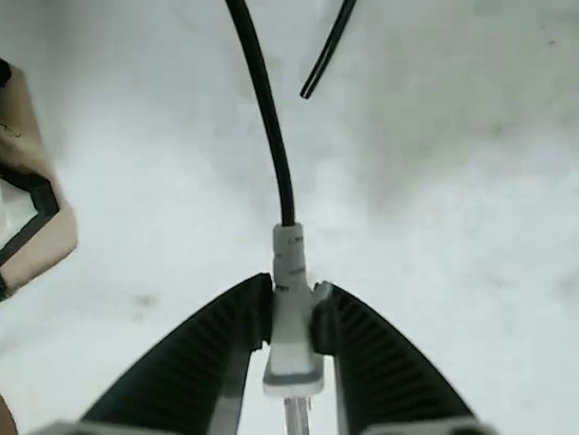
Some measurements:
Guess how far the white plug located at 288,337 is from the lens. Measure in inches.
4.8in
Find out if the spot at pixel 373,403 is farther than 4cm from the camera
yes
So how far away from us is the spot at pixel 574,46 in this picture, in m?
0.119m
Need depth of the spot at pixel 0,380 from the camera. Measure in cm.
25.4cm
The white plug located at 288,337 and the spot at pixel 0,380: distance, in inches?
8.2in
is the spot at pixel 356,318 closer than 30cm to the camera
yes
